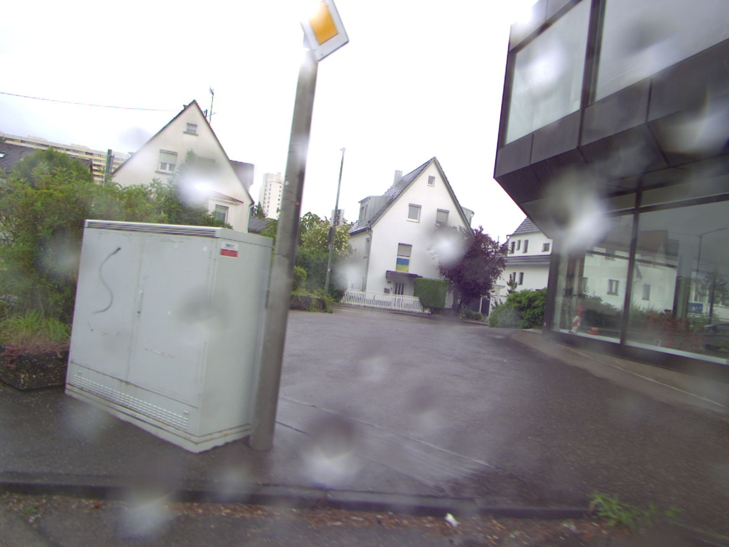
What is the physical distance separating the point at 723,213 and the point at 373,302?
21914 mm

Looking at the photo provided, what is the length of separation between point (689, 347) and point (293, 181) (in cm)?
758

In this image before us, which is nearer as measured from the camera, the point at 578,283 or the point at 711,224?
the point at 711,224

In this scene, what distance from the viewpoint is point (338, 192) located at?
17.7 m

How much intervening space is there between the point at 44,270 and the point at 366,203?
32609mm

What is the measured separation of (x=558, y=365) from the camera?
7.91 metres

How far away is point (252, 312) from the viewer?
138 inches

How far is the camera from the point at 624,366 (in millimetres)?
7773

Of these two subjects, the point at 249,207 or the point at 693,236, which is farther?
the point at 249,207

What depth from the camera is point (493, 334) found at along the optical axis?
33.9 ft

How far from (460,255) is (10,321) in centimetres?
2961

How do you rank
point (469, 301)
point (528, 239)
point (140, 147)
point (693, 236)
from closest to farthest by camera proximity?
point (693, 236), point (140, 147), point (469, 301), point (528, 239)

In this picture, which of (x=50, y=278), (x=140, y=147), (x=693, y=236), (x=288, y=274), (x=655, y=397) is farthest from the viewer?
(x=140, y=147)

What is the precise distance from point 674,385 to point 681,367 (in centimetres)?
32

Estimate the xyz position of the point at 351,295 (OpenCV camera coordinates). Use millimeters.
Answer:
(-783, 1376, 30157)

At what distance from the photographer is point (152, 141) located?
1180 inches

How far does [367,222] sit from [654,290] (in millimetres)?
28487

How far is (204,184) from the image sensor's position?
3070cm

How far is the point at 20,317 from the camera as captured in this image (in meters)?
4.97

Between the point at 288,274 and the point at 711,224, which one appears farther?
the point at 711,224

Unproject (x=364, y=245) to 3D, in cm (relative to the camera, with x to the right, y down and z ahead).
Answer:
(4, -206, 3564)

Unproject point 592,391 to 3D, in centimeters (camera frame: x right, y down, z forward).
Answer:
(324, 161, 630)

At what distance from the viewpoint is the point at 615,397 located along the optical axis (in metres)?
6.02
